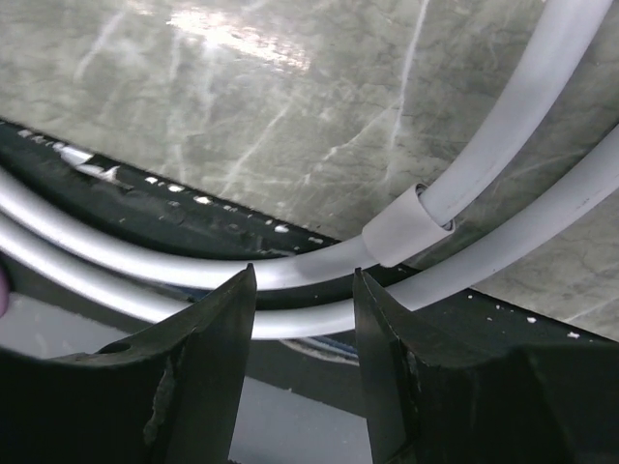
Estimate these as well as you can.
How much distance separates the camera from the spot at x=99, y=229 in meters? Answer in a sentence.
I'd say 0.196m.
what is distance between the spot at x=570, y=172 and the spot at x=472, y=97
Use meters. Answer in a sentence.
My estimate is 0.044m.
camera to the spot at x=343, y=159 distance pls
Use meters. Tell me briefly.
About 0.149m.
